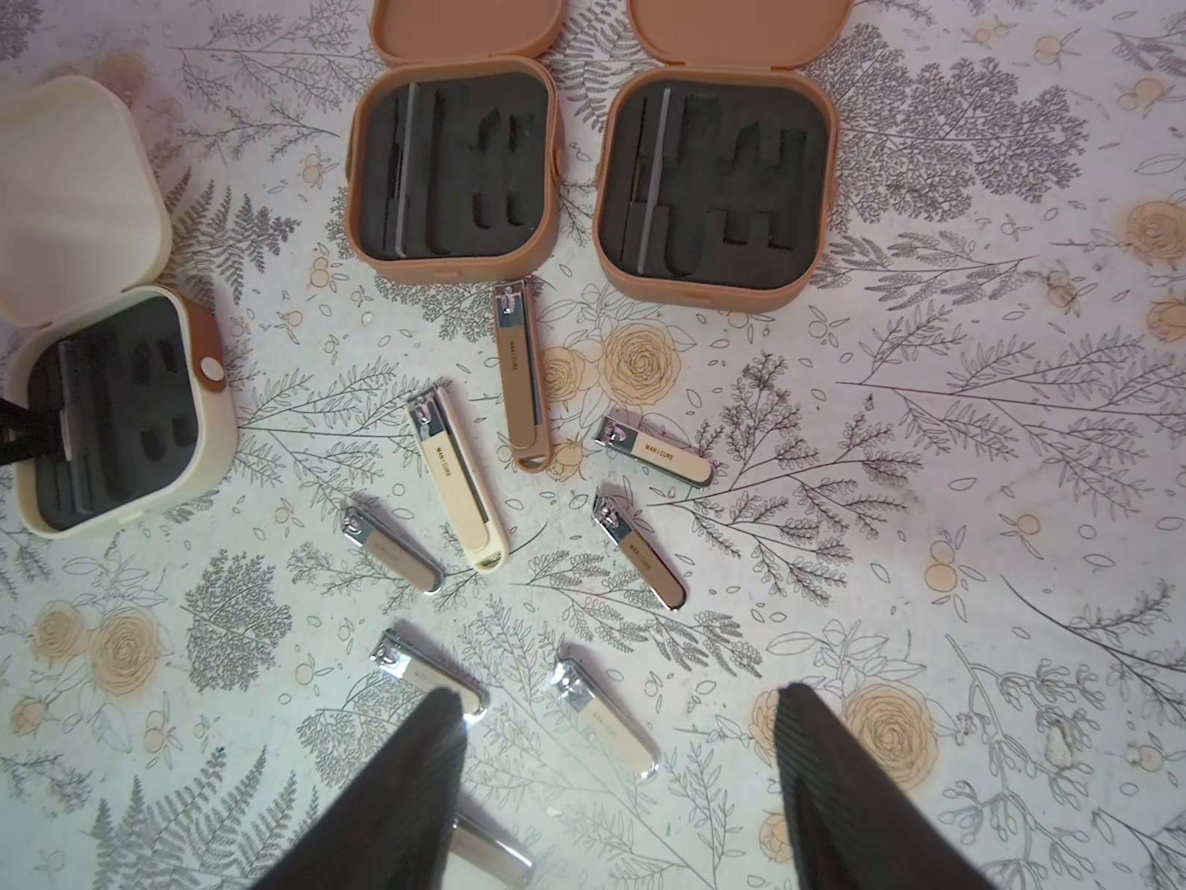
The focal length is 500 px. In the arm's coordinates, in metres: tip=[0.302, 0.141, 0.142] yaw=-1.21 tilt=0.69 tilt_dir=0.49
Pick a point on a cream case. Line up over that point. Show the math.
Cream case: at (49, 180)
Where the gripper would land: (650, 628)
Gap right in the picture ~ -0.348 m
Gap up in the picture ~ 0.225 m
Picture right, in the arm's axes = (cos(yaw), sin(yaw)) = (cos(-1.21), sin(-1.21)) = (0.353, -0.936)
Picture up, in the arm's axes = (-sin(yaw), cos(yaw)) = (0.936, 0.353)
Move = gap right * picture right + gap up * picture up = -0.348 * (0.353, -0.936) + 0.225 * (0.936, 0.353) = (0.088, 0.405) m
New position = tip + move = (0.302, 0.141) + (0.088, 0.405) = (0.390, 0.546) m
Distance to move = sqrt(0.088**2 + 0.405**2) = 0.414 m
Already lined up (within 0.02 m)? 0.414 >= 0.02, so no
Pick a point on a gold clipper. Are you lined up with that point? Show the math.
Gold clipper: at (627, 440)
Where the gripper would land: (650, 628)
Gap right in the picture ~ -0.010 m
Gap up in the picture ~ 0.078 m
Picture right, in the arm's axes = (cos(yaw), sin(yaw)) = (cos(-1.21), sin(-1.21)) = (0.353, -0.936)
Picture up, in the arm's axes = (-sin(yaw), cos(yaw)) = (0.936, 0.353)
Move = gap right * picture right + gap up * picture up = -0.010 * (0.353, -0.936) + 0.078 * (0.936, 0.353) = (0.069, 0.037) m
New position = tip + move = (0.302, 0.141) + (0.069, 0.037) = (0.371, 0.178) m
Distance to move = sqrt(0.069**2 + 0.037**2) = 0.078 m
Lined up (within 0.02 m)? 0.078 >= 0.02, so no
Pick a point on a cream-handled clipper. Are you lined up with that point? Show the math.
Cream-handled clipper: at (474, 521)
Where the gripper would land: (650, 628)
Gap right in the picture ~ -0.082 m
Gap up in the picture ~ 0.044 m
Picture right, in the arm's axes = (cos(yaw), sin(yaw)) = (cos(-1.21), sin(-1.21)) = (0.353, -0.936)
Picture up, in the arm's axes = (-sin(yaw), cos(yaw)) = (0.936, 0.353)
Move = gap right * picture right + gap up * picture up = -0.082 * (0.353, -0.936) + 0.044 * (0.936, 0.353) = (0.012, 0.092) m
New position = tip + move = (0.302, 0.141) + (0.012, 0.092) = (0.314, 0.233) m
Distance to move = sqrt(0.012**2 + 0.092**2) = 0.093 m
Lined up (within 0.02 m)? 0.093 >= 0.02, so no
